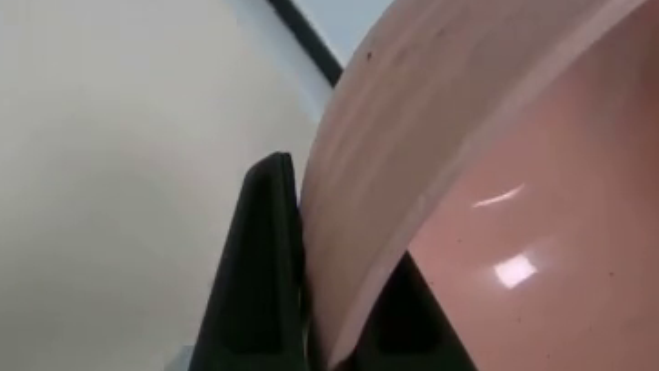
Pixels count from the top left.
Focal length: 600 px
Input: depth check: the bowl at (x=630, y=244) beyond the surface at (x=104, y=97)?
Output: no
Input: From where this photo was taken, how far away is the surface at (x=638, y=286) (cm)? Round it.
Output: 15
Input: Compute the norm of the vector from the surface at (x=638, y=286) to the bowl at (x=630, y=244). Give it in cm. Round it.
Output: 1
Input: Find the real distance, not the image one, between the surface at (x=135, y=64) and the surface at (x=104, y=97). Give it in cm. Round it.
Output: 5
